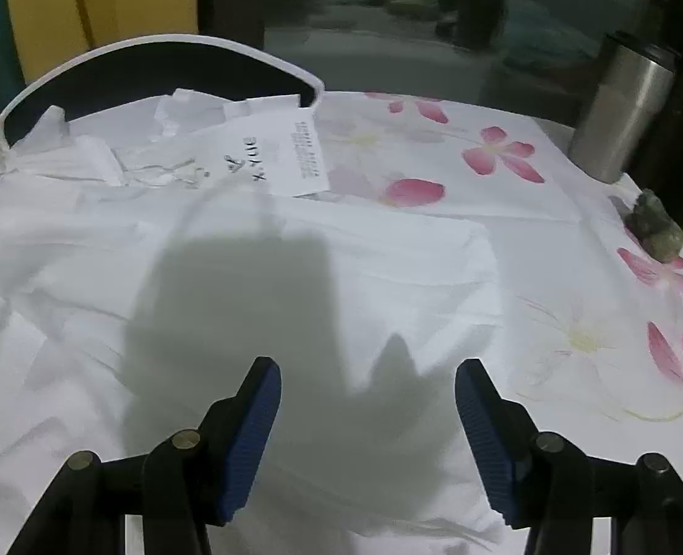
measured depth of the steel mug at x=625, y=109 - 26.6 cm.
the shirt at x=186, y=295 depth (from camera) - 18.0 cm.
depth reading for the surface at x=433, y=120 - 36.5 cm.
